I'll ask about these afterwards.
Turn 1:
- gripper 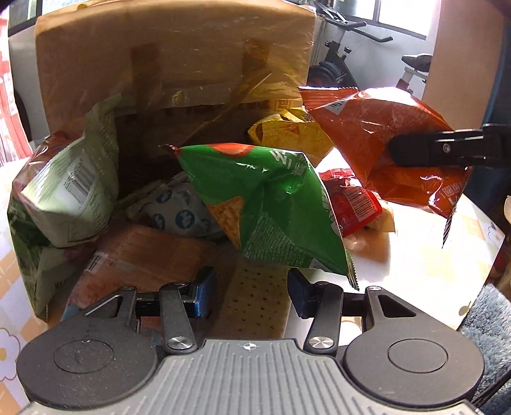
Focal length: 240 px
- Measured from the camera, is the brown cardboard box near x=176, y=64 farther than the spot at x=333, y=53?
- No.
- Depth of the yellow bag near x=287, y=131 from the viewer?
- 19.0 centimeters.
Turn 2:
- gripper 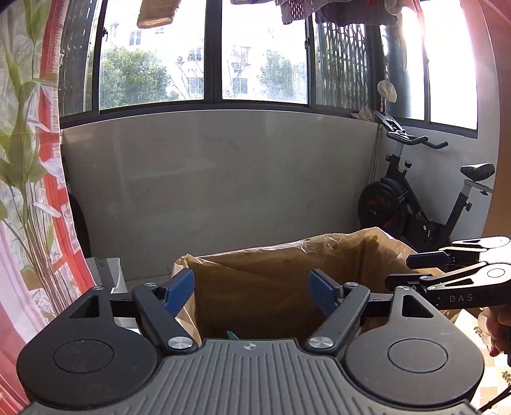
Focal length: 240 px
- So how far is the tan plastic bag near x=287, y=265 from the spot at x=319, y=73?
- 176.2 centimeters.
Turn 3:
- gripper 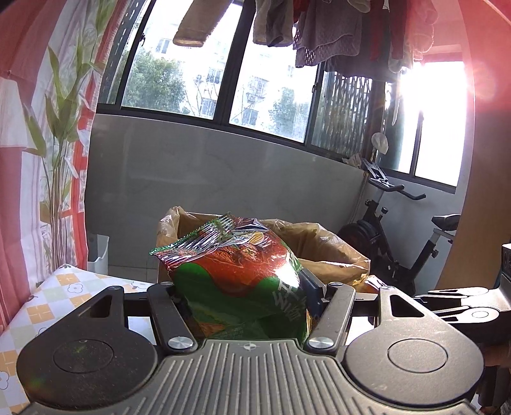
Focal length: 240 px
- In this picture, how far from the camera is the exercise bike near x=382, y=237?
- 151.5 centimeters.
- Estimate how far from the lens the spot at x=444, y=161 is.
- 141.2 centimeters.
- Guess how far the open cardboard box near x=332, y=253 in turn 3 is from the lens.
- 41.0 centimeters.
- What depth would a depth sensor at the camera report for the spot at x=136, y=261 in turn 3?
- 147.7 centimeters.
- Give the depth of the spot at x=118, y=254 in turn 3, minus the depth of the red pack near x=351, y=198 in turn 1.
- 120.4 centimeters.
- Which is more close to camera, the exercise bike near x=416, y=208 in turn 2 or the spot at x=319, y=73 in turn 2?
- The exercise bike near x=416, y=208 in turn 2.
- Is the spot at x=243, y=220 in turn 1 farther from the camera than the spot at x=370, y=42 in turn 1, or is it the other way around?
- The spot at x=370, y=42 in turn 1.
